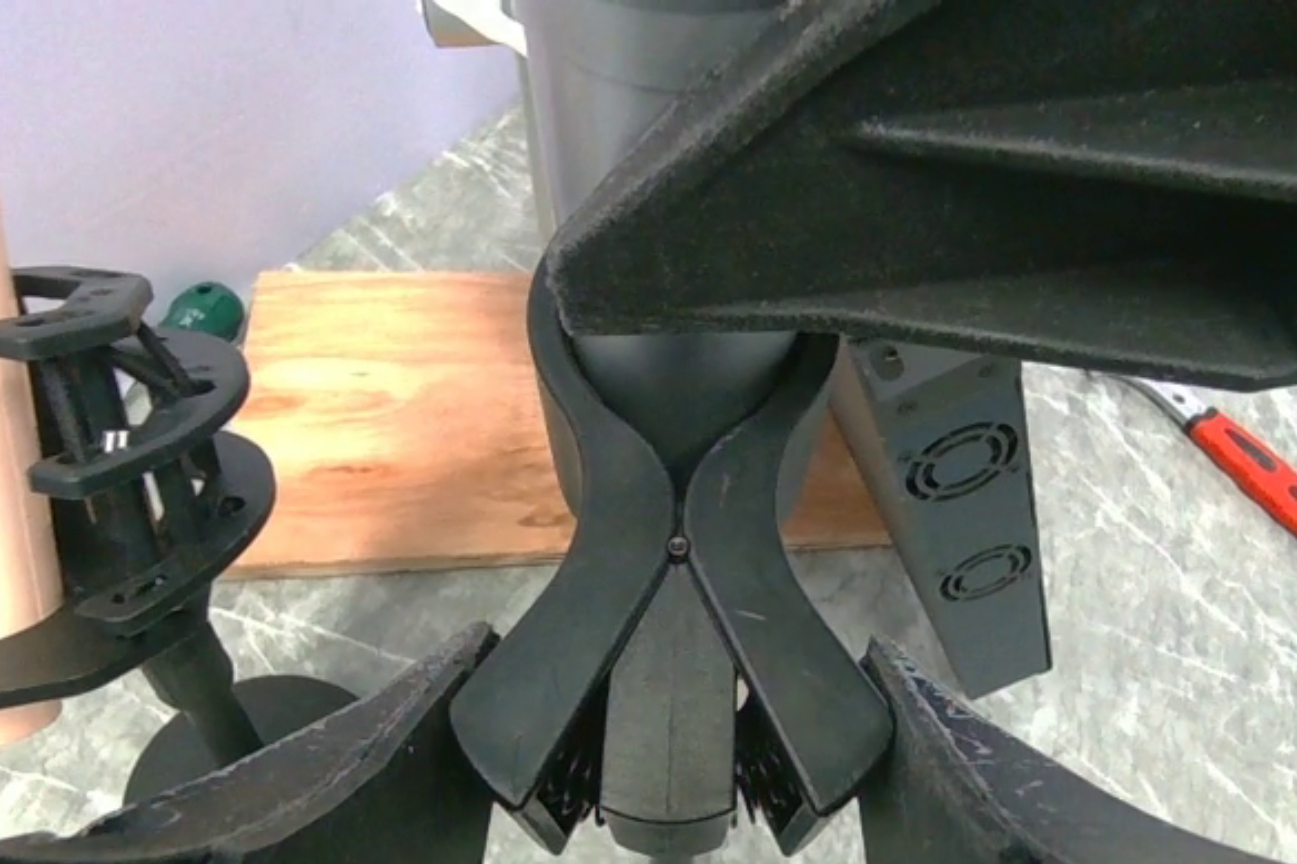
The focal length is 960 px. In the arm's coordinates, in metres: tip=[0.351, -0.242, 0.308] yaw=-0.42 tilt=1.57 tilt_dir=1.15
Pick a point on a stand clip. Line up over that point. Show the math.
Stand clip: pixel (671, 722)
Going straight down, the gripper lands at: (686, 651)
Gap right in the image ≈ -0.002 m
Gap up in the image ≈ -0.027 m
Image right, in the arm's axes = (cos(yaw), sin(yaw)) = (cos(-0.42), sin(-0.42)) = (0.913, -0.408)
Image up, in the arm's axes = (-sin(yaw), cos(yaw)) = (0.408, 0.913)
Move = gap right × image right + gap up × image up = -0.002 × (0.913, -0.408) + (-0.027) × (0.408, 0.913) = (-0.013, -0.024) m
Target = tip + move = (0.351, -0.242) + (-0.013, -0.024) = (0.338, -0.266) m
Distance to move = √((-0.013)² + (-0.024)²) = 0.027 m
Lined up before moving (within 0.02 m)? 0.027 ≥ 0.02, so no
